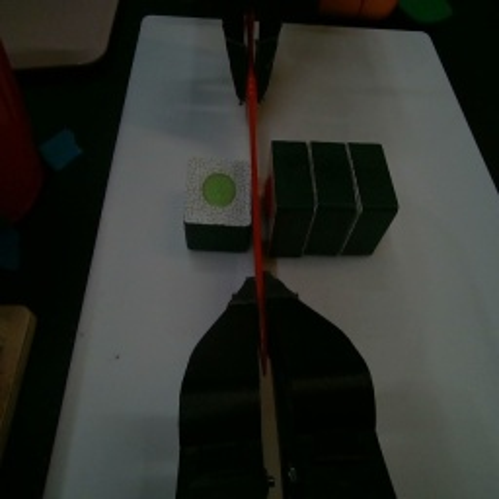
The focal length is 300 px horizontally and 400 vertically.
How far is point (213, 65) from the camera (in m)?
0.25
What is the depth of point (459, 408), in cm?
16.2
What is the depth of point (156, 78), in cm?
24.0
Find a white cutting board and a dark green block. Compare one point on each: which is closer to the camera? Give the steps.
White cutting board: pixel (422, 310), depth ~ 18.2 cm
Dark green block: pixel (336, 209), depth ~ 15.9 cm
Depths: 15.9 < 18.2
Closer: dark green block
